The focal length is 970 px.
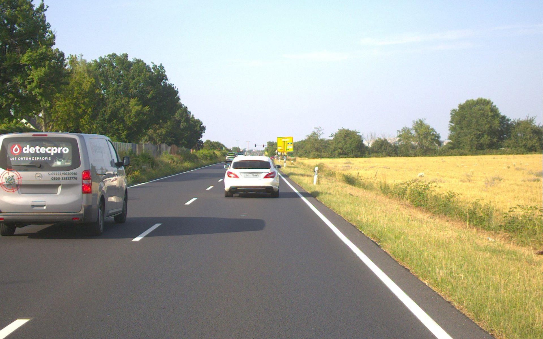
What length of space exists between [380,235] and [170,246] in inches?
158

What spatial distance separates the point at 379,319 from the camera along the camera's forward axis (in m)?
9.01

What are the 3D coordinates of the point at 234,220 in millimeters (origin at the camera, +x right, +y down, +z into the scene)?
(-791, 1210, 21706)

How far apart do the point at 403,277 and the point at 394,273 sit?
478 millimetres

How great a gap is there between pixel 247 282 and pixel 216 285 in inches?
15.5

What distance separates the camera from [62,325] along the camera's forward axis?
28.2ft

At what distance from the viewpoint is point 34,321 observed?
29.2 feet

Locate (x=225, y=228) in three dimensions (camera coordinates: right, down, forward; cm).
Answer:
(-89, 126, 1948)

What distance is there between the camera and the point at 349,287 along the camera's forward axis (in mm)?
11077

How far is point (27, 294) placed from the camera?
10.4 meters

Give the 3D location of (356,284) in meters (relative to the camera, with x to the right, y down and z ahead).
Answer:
(1.02, 1.39, 11.44)

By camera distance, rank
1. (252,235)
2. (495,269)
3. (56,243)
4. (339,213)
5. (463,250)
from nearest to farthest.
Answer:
(495,269), (463,250), (56,243), (252,235), (339,213)

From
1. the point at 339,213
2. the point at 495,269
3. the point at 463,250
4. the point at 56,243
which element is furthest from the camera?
the point at 339,213

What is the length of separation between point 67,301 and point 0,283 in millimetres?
1741

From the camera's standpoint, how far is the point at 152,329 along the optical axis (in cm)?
848

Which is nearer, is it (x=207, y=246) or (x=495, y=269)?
(x=495, y=269)

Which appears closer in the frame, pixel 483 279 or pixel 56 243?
pixel 483 279

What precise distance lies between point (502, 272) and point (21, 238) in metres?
8.88

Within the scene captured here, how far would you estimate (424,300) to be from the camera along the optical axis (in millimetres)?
10203

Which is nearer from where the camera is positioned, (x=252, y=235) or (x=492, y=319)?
(x=492, y=319)

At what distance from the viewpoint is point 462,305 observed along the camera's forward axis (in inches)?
383

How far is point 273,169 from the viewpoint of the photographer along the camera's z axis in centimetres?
3173

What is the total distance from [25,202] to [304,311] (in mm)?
7428
